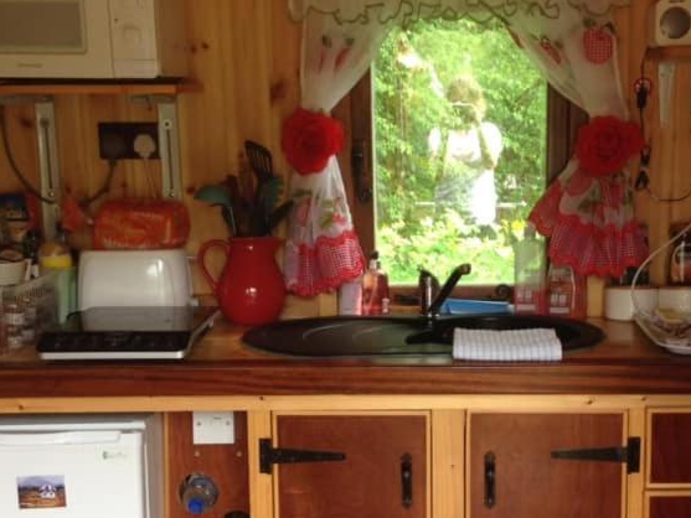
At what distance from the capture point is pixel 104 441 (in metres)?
2.07

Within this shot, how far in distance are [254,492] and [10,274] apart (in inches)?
31.1

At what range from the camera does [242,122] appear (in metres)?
2.60

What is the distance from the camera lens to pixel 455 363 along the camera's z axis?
201cm

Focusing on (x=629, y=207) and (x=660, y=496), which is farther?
(x=629, y=207)

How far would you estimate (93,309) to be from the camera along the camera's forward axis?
97.0 inches

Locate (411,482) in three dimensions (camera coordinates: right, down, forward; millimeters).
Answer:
(135, 460, 2028)

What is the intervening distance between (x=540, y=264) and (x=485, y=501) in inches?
29.8

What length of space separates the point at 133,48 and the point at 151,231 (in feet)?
1.48

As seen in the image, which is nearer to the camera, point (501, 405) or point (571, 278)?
point (501, 405)

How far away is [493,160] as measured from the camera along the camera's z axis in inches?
102

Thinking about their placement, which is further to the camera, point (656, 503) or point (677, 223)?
point (677, 223)

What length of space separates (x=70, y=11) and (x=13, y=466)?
100 cm

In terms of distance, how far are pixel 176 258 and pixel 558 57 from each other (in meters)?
1.05

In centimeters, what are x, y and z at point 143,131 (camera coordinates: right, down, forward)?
(-51, -32, 261)

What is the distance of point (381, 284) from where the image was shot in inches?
102

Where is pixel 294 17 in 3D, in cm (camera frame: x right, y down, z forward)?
(-12, -59, 252)

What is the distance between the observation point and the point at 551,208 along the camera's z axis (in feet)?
8.19

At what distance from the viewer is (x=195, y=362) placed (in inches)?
81.8

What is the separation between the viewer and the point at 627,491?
1988 millimetres

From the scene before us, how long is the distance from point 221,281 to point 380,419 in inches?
26.0
